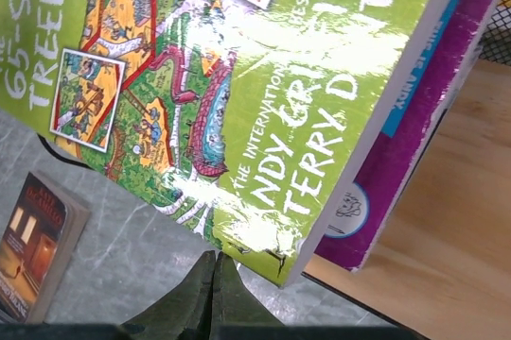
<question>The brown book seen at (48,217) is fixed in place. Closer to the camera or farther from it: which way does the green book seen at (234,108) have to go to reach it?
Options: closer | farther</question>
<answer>farther</answer>
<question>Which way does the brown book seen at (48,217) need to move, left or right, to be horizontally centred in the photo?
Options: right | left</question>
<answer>right</answer>
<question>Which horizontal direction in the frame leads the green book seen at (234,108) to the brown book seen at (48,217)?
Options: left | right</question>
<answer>left</answer>
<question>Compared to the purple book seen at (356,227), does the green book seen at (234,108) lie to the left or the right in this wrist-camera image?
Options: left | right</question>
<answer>left</answer>
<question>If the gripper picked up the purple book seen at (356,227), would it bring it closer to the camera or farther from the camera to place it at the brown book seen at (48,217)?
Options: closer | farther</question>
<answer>farther</answer>
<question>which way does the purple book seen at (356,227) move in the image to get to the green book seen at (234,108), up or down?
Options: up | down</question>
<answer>up</answer>
